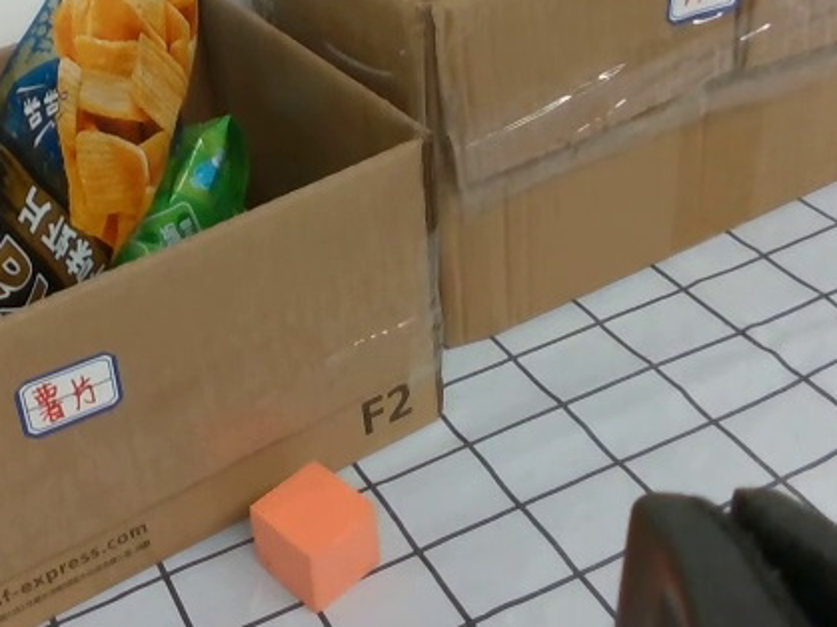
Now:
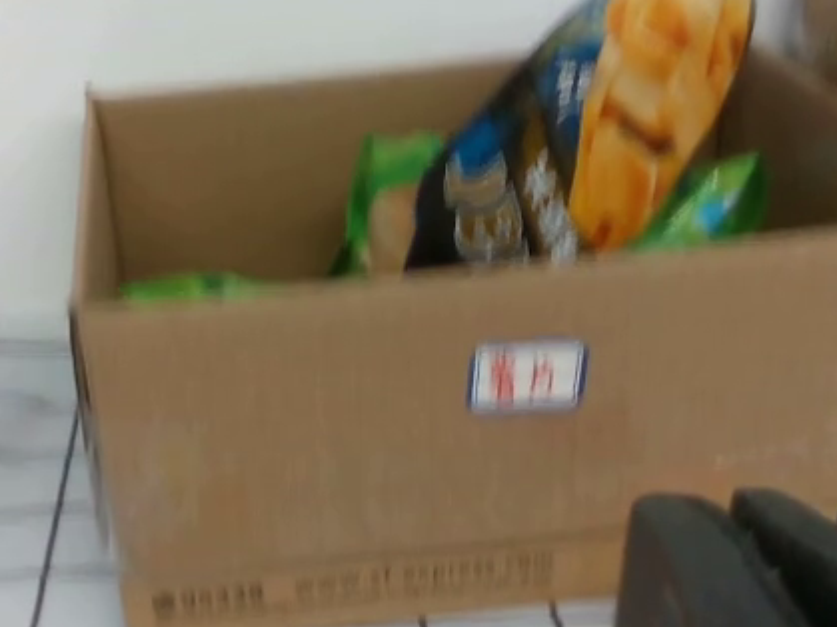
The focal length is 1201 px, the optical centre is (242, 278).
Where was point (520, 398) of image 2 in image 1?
[70, 413]
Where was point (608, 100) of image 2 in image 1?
[80, 113]
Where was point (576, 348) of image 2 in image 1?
[104, 361]
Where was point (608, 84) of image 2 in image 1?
[75, 98]
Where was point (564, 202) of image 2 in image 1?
[65, 219]
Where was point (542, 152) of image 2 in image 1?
[28, 189]
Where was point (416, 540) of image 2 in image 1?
[22, 558]
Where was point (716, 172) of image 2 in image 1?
[199, 138]
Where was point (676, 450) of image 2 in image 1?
[220, 406]
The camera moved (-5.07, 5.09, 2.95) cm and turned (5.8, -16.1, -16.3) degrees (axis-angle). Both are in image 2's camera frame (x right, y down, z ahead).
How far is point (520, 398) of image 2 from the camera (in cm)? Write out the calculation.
Same point in image 1: (70, 413)
Lens distortion: small
Without the rotation = (70, 413) rotated by (-5.8, 16.1, 16.3) degrees = (356, 530)
Shift in x = 356 - 520 = -164 px
Pixels from centre = 356 - 242 = 114 px
Depth = (focal length × move right - pixels from centre × move ahead) / shift = (1201 × (-5.07) - 114 × 2.95) / (-164) = (-6089.07 - 336.3) / (-164) = -6425.37 / (-164) = 39.2 cm
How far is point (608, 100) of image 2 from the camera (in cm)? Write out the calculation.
Same point in image 1: (80, 113)
Lens distortion: small
Without the rotation = (80, 113) rotated by (-5.8, 16.1, 16.3) degrees = (451, 243)
Shift in x = 451 - 608 = -157 px
Pixels from centre = 451 - 242 = 209 px
Depth = (focal length × move right - pixels from centre × move ahead) / shift = (1201 × (-5.07) - 209 × 2.95) / (-157) = (-6089.07 - 616.55) / (-157) = -6705.62 / (-157) = 42.7 cm
